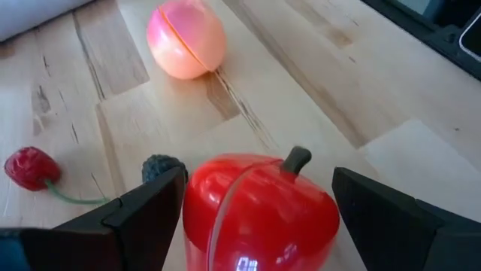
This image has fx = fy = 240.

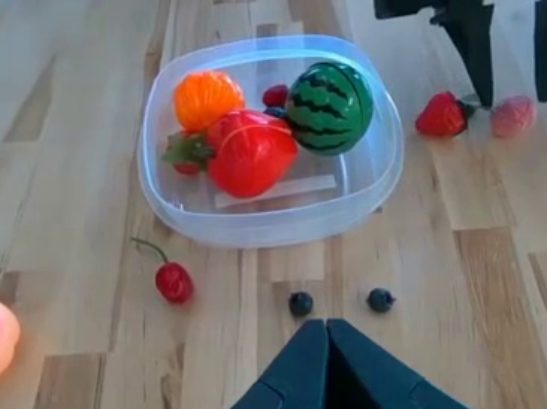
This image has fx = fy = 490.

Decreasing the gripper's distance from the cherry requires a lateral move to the left.
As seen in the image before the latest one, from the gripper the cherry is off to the left.
